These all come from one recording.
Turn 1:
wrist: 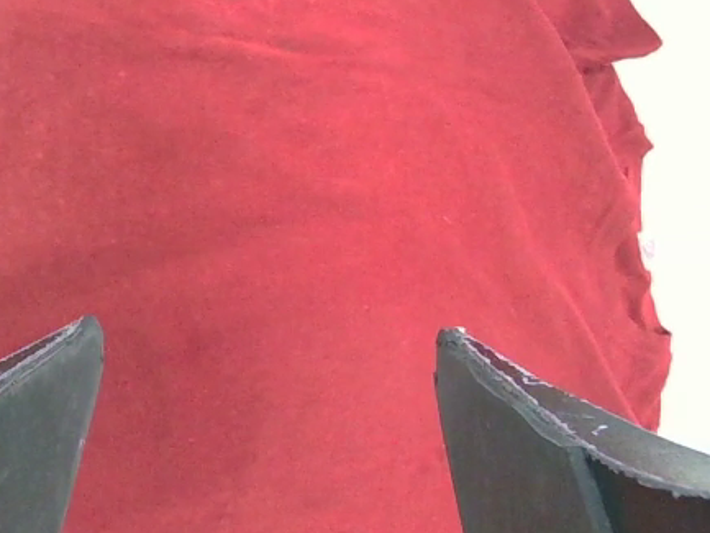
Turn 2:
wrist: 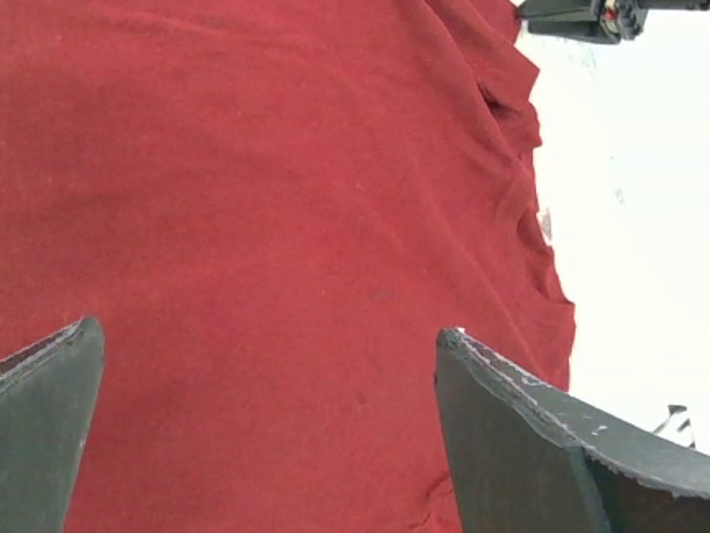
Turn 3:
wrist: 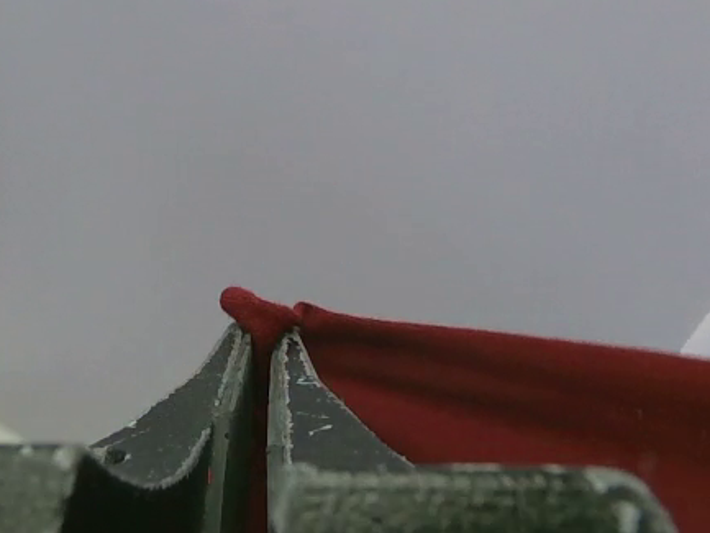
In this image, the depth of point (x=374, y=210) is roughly 701 millimeters.
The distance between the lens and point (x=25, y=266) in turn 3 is 601 millimeters.
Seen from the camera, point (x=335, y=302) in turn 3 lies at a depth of 748 millimeters.
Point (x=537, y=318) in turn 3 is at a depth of 870 millimeters.
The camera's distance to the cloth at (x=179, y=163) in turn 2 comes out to 378 millimeters.
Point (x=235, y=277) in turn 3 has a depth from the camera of 686 millimeters.
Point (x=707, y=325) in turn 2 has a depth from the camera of 767 millimeters.
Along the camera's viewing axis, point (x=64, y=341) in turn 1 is 122 millimeters out.
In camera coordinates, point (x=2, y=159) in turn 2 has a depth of 309 millimeters.
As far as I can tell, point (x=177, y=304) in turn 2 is 366 millimeters from the camera.
